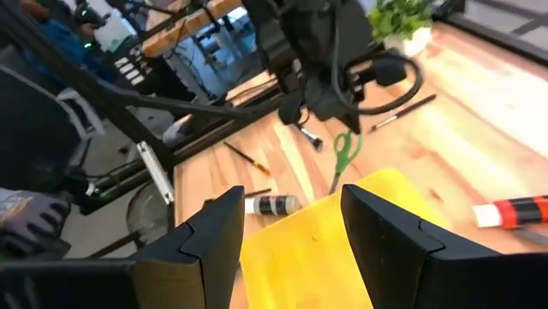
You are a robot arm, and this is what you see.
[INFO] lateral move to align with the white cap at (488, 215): 254 millimeters right
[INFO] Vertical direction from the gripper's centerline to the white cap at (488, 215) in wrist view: down
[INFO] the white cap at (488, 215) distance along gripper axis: 194 millimeters
